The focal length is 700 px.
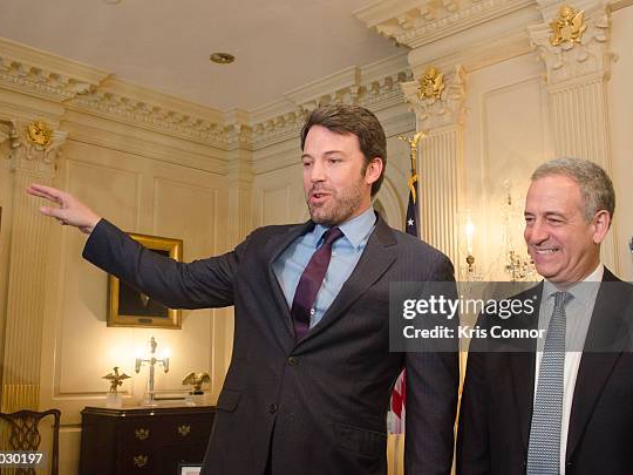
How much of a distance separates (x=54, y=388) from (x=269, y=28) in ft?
11.6

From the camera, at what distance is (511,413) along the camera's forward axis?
5.81 feet

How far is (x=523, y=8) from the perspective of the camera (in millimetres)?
4598

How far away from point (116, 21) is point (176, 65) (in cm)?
83

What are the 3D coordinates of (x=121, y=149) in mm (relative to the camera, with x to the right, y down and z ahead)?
(-1898, -855, 6843)

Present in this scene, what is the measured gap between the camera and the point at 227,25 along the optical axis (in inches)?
215

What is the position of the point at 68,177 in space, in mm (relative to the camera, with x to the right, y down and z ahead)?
(-2264, -546, 6429)

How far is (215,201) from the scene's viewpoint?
24.7ft

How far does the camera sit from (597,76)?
4145 millimetres

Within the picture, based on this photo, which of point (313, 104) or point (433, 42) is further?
point (313, 104)

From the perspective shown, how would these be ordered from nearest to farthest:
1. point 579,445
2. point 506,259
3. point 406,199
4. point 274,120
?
point 579,445 → point 506,259 → point 406,199 → point 274,120

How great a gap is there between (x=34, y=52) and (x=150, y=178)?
5.43 ft

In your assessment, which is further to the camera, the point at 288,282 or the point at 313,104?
the point at 313,104

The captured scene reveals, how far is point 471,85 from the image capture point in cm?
495

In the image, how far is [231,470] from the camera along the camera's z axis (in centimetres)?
166

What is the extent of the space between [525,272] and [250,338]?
2.89 metres

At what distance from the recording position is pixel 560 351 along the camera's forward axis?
1780 mm

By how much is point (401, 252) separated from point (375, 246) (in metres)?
0.07

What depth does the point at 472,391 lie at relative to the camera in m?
1.85

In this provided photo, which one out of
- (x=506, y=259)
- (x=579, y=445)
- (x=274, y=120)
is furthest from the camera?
(x=274, y=120)

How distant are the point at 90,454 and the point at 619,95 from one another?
16.2ft

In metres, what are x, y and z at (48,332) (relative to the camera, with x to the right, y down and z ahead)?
(-2.32, 0.82, 6.09)

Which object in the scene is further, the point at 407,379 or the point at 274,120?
the point at 274,120
